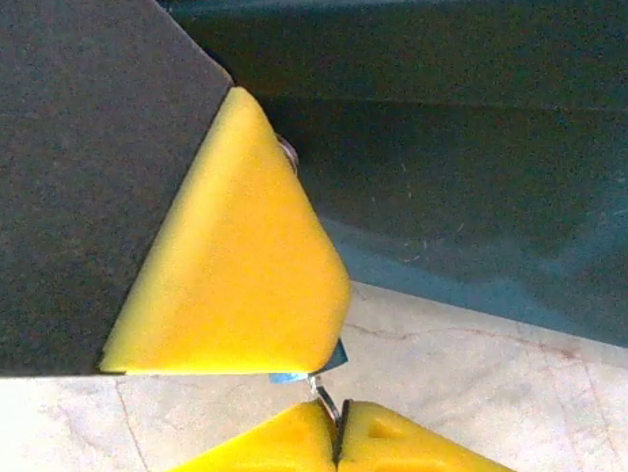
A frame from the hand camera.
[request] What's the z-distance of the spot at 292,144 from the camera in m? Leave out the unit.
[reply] 0.092
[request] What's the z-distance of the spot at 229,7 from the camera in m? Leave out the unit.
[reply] 0.071
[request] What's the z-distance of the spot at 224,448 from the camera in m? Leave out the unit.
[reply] 0.076
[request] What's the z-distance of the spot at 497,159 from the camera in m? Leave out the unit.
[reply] 0.076
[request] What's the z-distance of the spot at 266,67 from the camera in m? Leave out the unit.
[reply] 0.077
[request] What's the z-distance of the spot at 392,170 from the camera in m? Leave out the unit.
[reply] 0.087
